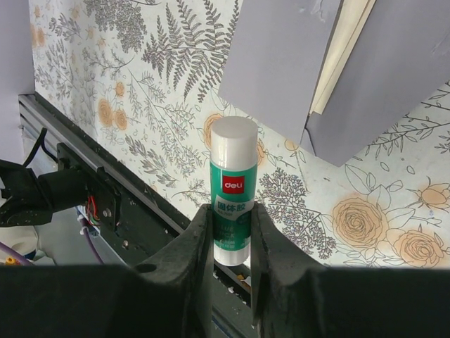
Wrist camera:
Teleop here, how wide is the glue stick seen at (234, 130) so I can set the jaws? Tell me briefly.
My estimate is 18 mm.

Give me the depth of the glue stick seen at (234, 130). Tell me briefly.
It's about 111 mm away.

